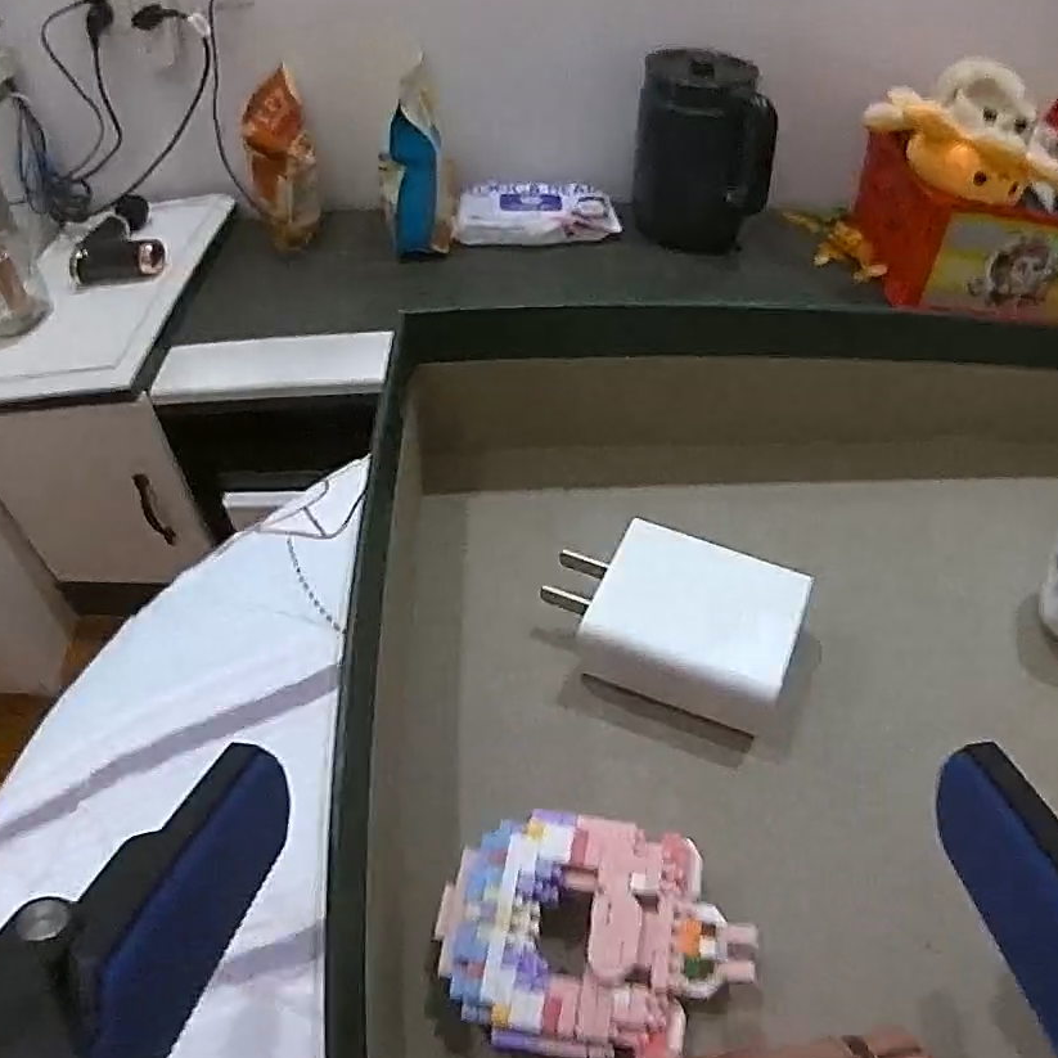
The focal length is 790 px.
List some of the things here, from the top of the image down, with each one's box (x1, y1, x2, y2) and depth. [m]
- black pitcher: [632, 48, 778, 253], 0.794 m
- blue snack bag: [379, 55, 453, 256], 0.802 m
- orange snack bag: [240, 66, 321, 251], 0.798 m
- white power adapter: [540, 519, 812, 734], 0.190 m

